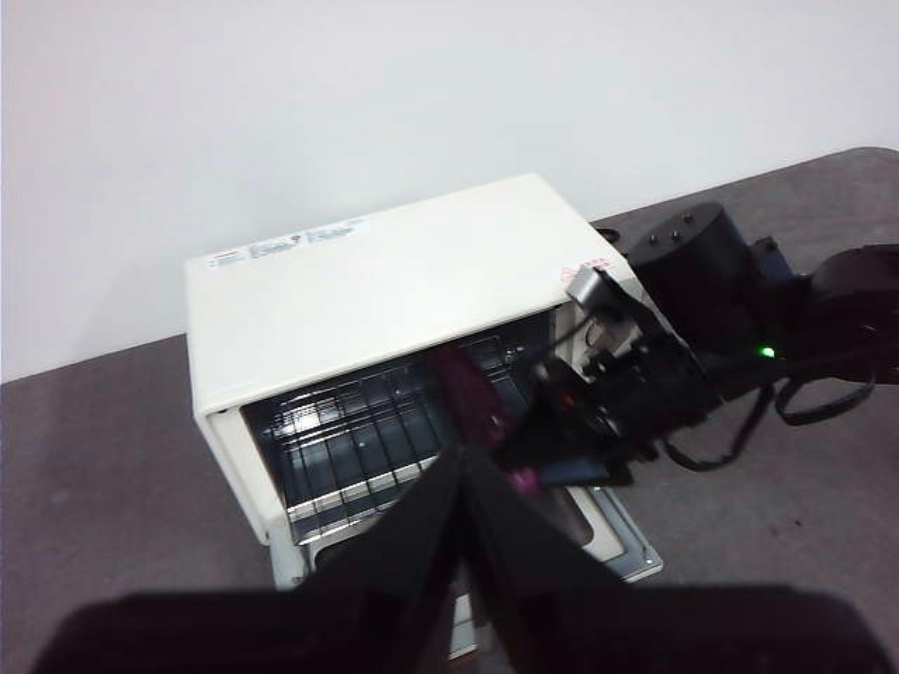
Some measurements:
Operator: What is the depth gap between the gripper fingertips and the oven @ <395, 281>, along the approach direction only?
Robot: 0.416 meters
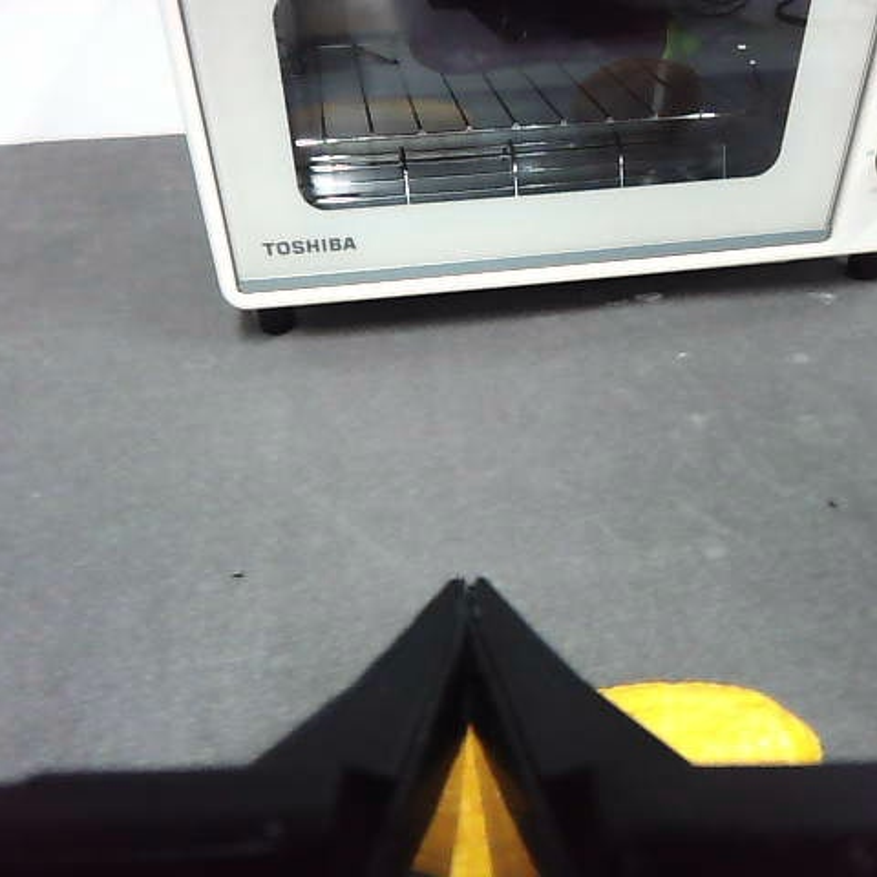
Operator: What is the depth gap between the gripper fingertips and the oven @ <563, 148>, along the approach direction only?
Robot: 0.294 meters
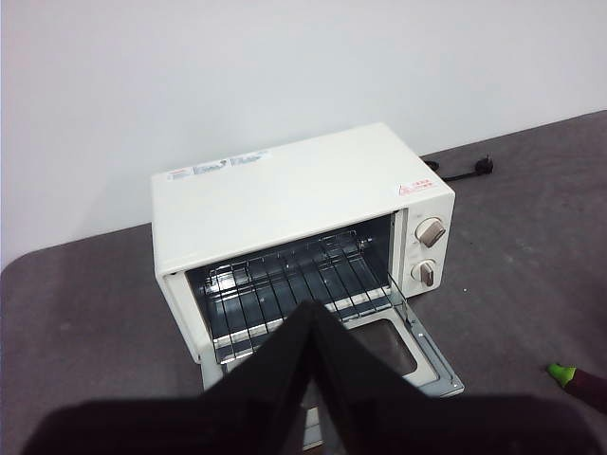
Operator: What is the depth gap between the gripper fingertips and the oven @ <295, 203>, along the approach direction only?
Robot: 0.399 meters
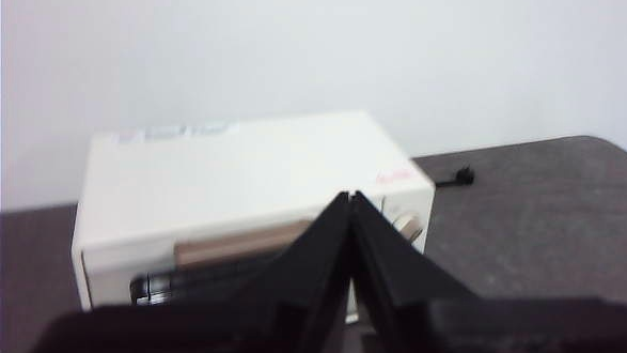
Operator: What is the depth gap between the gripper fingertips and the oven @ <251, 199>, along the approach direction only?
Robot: 0.322 meters
